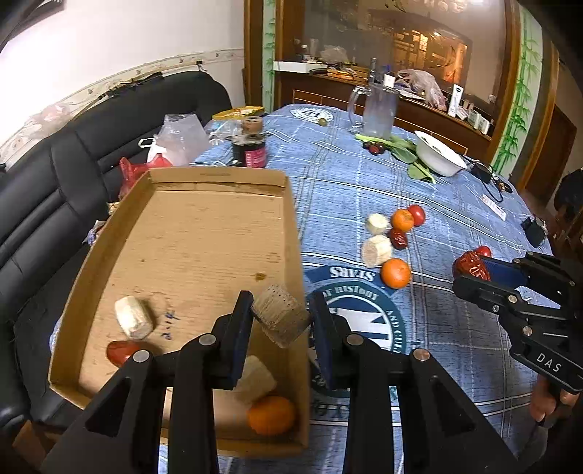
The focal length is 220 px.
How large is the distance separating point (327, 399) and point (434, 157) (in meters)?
0.48

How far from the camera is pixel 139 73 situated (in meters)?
0.79

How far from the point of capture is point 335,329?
86mm

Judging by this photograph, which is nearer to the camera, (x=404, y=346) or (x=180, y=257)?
(x=404, y=346)

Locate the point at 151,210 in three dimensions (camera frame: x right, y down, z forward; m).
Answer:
(-0.175, -0.039, 0.266)

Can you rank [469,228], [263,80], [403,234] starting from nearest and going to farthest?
[403,234]
[469,228]
[263,80]

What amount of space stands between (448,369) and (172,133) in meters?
0.86

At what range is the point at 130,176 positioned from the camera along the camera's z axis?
59.4 centimetres

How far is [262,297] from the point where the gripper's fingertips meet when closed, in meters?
0.03

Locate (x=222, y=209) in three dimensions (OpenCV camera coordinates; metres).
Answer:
(-0.075, -0.038, 0.281)

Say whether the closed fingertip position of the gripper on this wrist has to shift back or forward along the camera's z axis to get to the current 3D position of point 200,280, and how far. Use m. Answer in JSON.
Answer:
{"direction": "forward", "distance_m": 0.076}

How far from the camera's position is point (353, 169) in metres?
0.38

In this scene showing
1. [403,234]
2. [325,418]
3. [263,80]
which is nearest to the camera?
[325,418]

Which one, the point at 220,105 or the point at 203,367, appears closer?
the point at 203,367

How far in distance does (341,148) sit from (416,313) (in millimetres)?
366

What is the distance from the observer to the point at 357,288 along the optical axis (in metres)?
0.22

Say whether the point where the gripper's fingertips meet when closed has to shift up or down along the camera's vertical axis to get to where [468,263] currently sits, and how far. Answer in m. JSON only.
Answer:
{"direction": "up", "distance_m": 0.018}

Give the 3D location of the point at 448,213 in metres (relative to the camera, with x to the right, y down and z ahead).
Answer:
(0.291, -0.044, 0.309)

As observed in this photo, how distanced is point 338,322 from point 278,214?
0.21 meters

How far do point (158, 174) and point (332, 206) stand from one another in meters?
0.25

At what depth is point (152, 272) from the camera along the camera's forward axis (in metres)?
0.20

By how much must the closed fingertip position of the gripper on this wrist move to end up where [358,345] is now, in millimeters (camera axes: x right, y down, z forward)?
(29, 5, -57)

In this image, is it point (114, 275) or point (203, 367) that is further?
point (114, 275)

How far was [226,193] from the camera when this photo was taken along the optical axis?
305mm

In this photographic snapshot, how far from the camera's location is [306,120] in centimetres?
54.5

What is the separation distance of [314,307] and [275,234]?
0.544ft

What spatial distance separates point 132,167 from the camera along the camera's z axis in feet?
1.98
